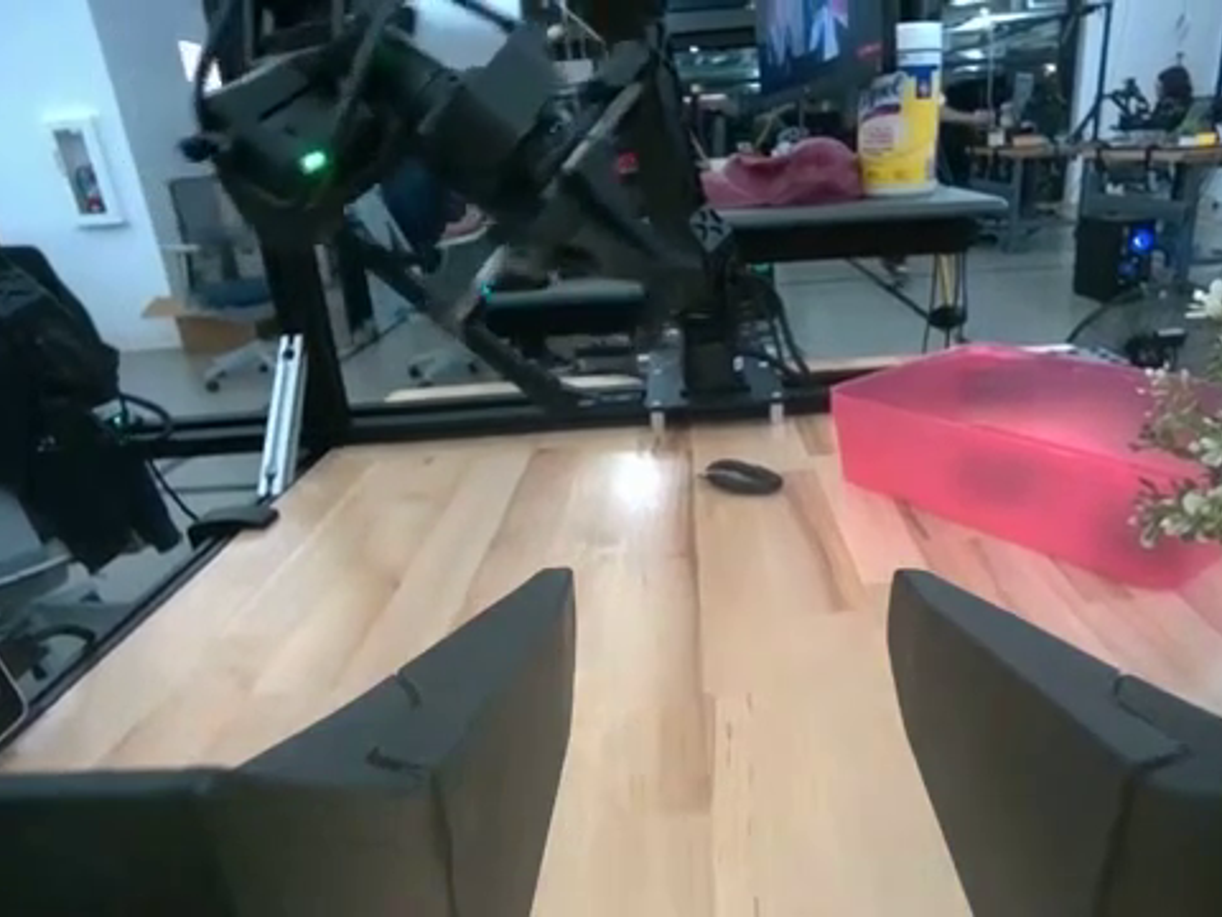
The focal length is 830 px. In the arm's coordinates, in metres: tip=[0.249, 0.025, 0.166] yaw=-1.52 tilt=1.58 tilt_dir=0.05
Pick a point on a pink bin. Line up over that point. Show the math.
Pink bin: at (943, 449)
Where the gripper would land: below the picture
Gap right in the picture ≈ 0.160 m
Gap up in the picture ≈ 0.395 m
Picture right, in the arm's axes = (cos(yaw), sin(yaw)) = (cos(-1.52), sin(-1.52)) = (0.051, -0.999)
Picture up, in the arm's axes = (-sin(yaw), cos(yaw)) = (0.999, 0.051)
Move = gap right × picture right + gap up × picture up = 0.160 × (0.051, -0.999) + 0.395 × (0.999, 0.051) = (0.403, -0.140) m
New position = tip + move = (0.249, 0.025) + (0.403, -0.140) = (0.652, -0.115) m
Distance to move = √(0.403² + (-0.140)²) = 0.427 m
Lined up already (within 0.02 m)? 0.427 ≥ 0.02, so no
